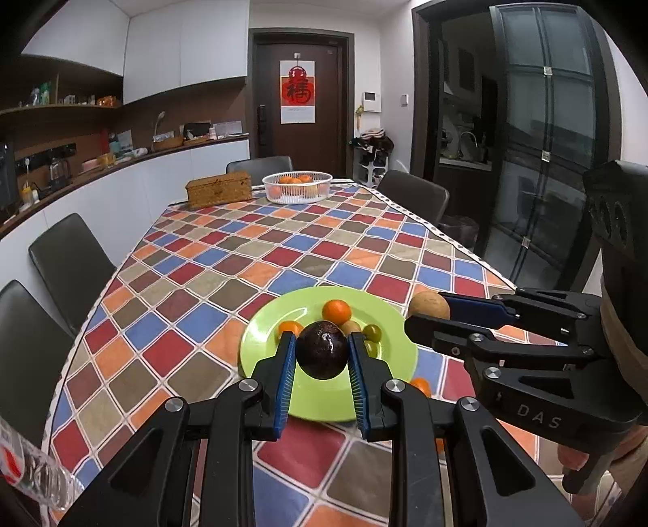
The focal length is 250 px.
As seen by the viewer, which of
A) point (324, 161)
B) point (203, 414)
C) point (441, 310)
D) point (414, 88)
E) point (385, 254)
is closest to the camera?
point (203, 414)

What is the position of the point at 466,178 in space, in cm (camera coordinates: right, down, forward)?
(140.0, -93.8, 197.8)

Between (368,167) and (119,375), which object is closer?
(119,375)

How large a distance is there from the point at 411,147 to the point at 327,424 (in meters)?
2.051

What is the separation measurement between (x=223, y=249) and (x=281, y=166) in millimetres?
855

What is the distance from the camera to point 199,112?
5.155ft

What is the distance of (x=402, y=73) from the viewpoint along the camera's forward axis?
4.905 ft

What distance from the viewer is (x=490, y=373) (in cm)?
7.7

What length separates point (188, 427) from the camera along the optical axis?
6.1 centimetres

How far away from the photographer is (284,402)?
0.084 m

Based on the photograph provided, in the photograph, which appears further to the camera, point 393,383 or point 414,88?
point 414,88

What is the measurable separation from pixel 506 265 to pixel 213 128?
235.8 centimetres

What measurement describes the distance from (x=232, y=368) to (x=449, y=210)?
2370 millimetres

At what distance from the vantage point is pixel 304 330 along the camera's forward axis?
0.396 ft

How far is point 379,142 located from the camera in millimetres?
1913

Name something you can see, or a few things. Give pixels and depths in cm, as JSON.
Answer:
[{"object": "dark purple-brown fruit", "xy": [323, 350], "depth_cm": 11.0}, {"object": "green plate", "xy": [267, 328], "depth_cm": 32.2}, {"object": "woven box", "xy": [219, 189], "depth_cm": 83.6}]

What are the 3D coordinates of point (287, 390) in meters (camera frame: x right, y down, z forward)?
(-0.014, 0.047, 0.092)

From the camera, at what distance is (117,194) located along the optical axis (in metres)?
1.144
